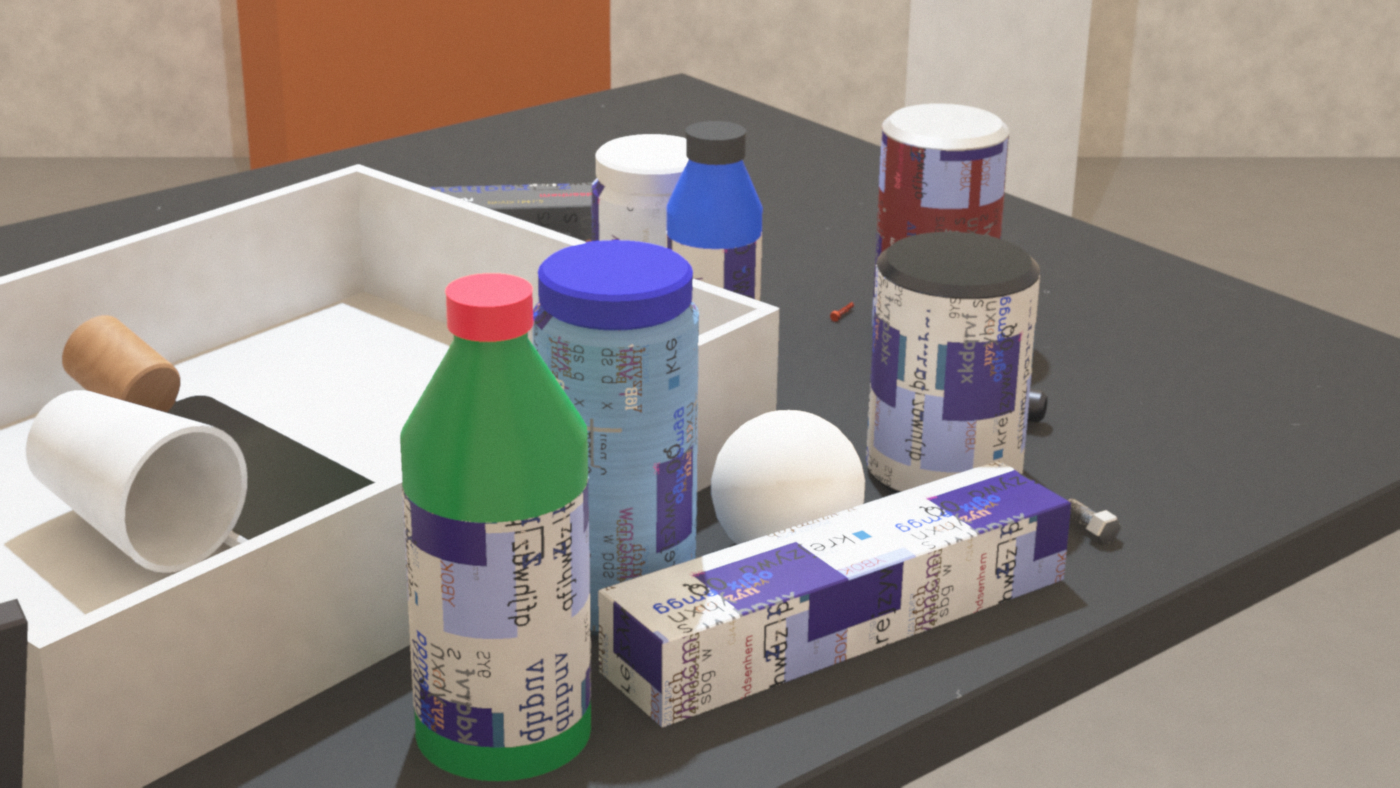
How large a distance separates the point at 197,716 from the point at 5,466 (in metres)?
0.267

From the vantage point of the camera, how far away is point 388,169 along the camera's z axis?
138.4 centimetres

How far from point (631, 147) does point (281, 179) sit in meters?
0.339

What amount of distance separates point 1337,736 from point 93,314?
1.816 meters

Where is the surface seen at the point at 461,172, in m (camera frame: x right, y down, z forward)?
(-0.157, -0.145, 1.380)

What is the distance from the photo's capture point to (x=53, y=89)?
420.3cm

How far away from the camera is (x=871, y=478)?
99.6cm

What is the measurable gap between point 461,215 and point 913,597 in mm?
373

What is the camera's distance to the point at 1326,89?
14.110ft

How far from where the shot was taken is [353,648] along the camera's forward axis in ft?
2.736

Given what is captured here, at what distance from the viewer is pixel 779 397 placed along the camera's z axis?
1.076 meters

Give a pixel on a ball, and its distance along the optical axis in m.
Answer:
(784, 475), 0.883 m

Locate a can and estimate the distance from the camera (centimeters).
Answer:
(950, 357), 93.7 centimeters

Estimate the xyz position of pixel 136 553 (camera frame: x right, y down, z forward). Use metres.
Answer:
(-0.236, 0.067, 0.882)

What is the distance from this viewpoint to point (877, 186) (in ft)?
4.481

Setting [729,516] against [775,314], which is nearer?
[729,516]

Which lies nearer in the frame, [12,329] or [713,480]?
[713,480]

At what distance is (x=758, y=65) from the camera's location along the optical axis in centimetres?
423.5

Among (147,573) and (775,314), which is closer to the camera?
(147,573)
